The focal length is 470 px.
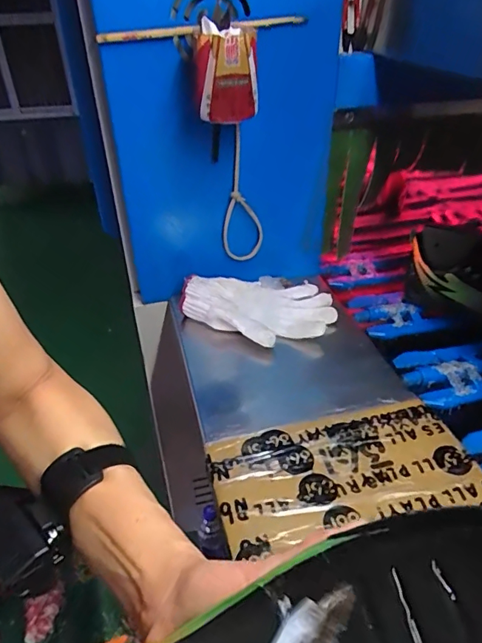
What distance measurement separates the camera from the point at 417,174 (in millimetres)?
1110

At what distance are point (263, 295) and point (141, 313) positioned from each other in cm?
19.1

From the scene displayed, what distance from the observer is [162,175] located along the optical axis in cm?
66.5

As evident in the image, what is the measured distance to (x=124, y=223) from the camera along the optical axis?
0.676 metres

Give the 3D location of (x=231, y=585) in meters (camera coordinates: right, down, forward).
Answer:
(-0.005, 0.129, 0.233)

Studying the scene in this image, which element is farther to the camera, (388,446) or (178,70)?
(178,70)

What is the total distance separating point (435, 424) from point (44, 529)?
0.371m

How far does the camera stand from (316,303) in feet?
2.136

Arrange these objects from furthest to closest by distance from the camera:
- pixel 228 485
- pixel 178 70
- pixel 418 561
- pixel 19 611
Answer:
pixel 178 70 > pixel 228 485 > pixel 19 611 > pixel 418 561

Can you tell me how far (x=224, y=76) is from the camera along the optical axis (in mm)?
480

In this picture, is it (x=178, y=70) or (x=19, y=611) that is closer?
(x=19, y=611)

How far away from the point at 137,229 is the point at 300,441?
442 millimetres

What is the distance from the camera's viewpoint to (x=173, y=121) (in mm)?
598

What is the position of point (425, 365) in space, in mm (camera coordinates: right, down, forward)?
(236, 56, 603)

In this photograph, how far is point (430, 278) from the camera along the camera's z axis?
67.1 centimetres

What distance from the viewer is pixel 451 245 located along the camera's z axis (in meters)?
0.651

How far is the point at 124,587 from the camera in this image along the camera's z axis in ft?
0.919

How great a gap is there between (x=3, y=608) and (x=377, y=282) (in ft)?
2.106

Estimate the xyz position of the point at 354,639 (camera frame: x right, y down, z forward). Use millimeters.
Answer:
(46, 130, 195)

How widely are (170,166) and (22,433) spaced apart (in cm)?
42.3

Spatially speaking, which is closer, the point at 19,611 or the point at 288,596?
the point at 288,596

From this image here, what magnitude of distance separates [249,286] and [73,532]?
1.351ft

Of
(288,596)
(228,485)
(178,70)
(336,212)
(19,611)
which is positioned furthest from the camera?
(336,212)
